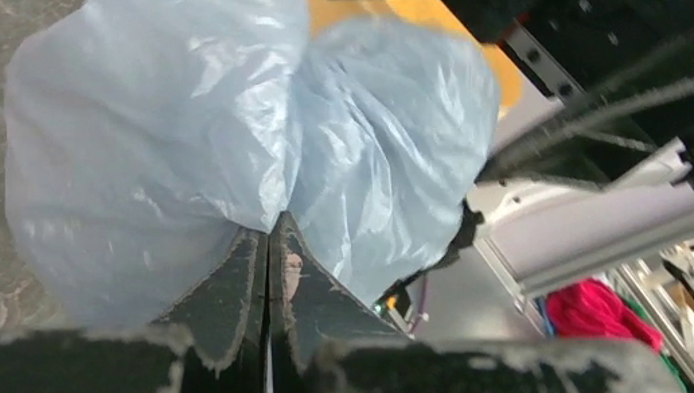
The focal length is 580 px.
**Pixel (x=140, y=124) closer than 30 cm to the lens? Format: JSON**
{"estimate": true}

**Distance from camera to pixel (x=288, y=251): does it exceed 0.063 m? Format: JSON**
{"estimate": true}

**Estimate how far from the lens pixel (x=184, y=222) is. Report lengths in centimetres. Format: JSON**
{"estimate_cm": 13.5}

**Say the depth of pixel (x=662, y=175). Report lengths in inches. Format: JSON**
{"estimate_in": 21.9}

